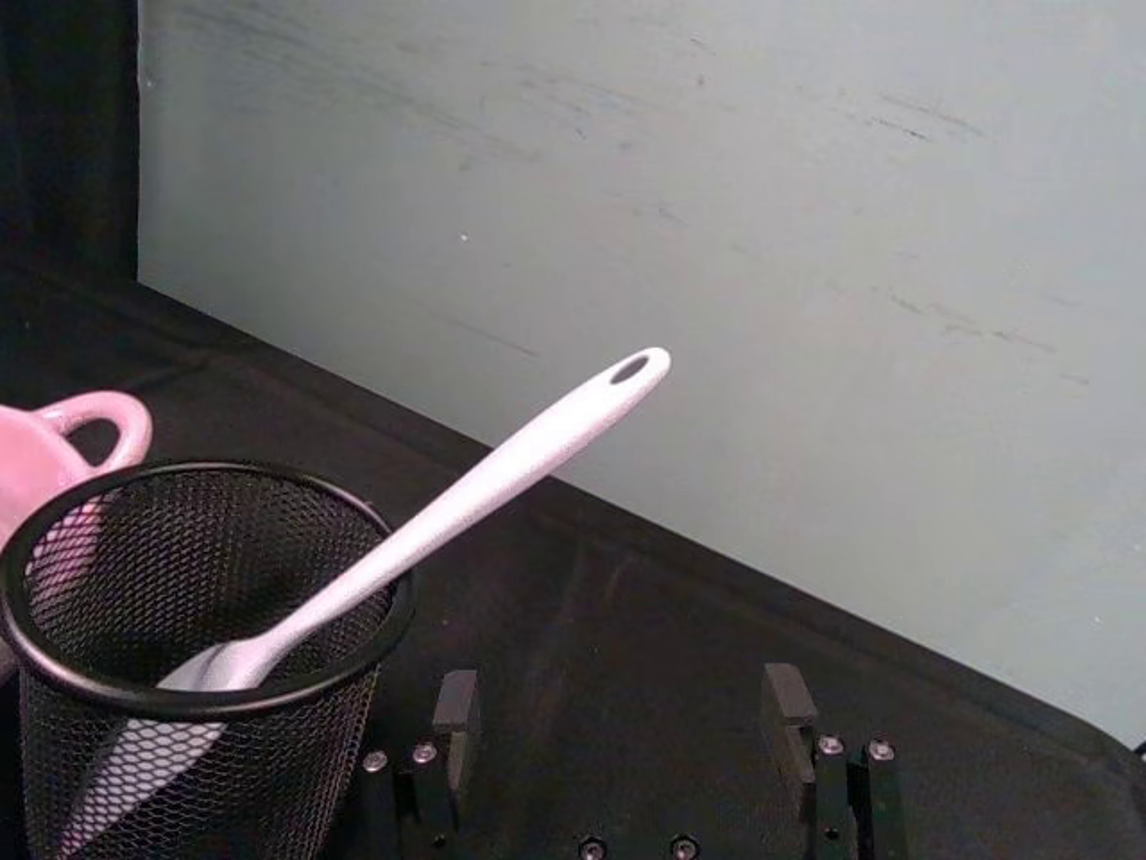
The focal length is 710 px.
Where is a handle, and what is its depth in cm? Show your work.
Pixel: (602, 402)
Endpoints: (271, 648), (667, 351)
Size in the image = sqrt((667 - 271)^2 + (648 - 351)^2) = 495 px
Actual size: about 12.9 cm
Depth = focal length * actual size / size in the image = 710 * 12.9 / 495 = 18.5 cm
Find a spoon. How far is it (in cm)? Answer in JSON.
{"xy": [97, 807], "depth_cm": 15.4}
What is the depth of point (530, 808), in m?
0.259
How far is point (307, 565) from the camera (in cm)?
21.4
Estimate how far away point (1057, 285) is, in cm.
58.7
